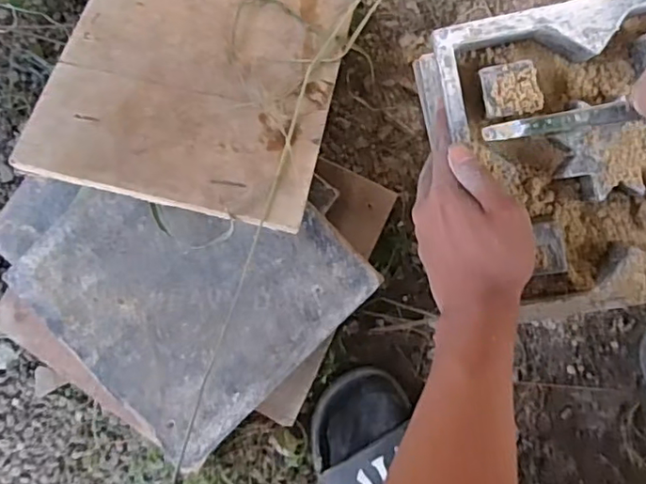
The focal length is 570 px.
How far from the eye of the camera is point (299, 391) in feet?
1.885

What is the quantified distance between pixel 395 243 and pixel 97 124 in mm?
293

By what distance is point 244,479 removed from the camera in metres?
0.592

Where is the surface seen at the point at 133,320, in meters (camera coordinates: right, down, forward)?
(-0.171, 0.067, 0.525)

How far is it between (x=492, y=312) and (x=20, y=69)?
513mm

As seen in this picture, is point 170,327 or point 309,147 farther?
point 170,327

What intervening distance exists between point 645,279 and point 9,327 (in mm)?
563

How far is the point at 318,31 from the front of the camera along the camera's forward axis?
1.683 feet

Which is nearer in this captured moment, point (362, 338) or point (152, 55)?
point (152, 55)

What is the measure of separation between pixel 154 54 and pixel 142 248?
17.5 cm

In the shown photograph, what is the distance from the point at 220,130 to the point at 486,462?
0.314 meters

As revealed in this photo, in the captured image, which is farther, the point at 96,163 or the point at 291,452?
the point at 291,452

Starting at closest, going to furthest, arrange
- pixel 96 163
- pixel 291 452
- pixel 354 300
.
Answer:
pixel 96 163 → pixel 354 300 → pixel 291 452

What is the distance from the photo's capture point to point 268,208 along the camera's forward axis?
45.4cm

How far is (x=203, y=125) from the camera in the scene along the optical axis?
0.473 metres

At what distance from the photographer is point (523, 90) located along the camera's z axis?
0.408 metres

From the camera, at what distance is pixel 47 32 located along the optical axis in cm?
56.4

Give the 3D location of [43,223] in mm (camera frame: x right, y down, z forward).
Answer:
(-263, -20, 536)

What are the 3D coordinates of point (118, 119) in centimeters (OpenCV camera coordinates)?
(-17.3, -10.5, 47.0)

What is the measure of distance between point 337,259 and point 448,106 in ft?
0.551

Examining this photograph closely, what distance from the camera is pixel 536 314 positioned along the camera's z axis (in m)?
0.437

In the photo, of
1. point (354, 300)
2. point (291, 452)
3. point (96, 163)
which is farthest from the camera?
point (291, 452)

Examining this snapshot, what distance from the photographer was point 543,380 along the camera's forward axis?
1.912 ft
